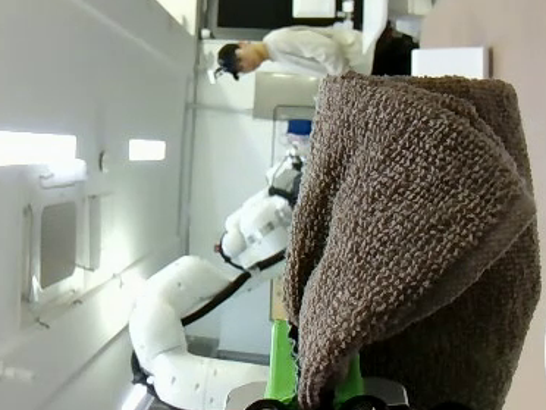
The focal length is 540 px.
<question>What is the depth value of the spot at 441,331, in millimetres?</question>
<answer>132 millimetres</answer>
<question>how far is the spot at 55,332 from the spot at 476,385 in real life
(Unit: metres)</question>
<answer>3.357 metres</answer>
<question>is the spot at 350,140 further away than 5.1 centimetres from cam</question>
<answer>yes</answer>
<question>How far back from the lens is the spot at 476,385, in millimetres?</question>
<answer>134 millimetres</answer>
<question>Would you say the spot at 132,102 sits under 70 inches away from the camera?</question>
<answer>no</answer>
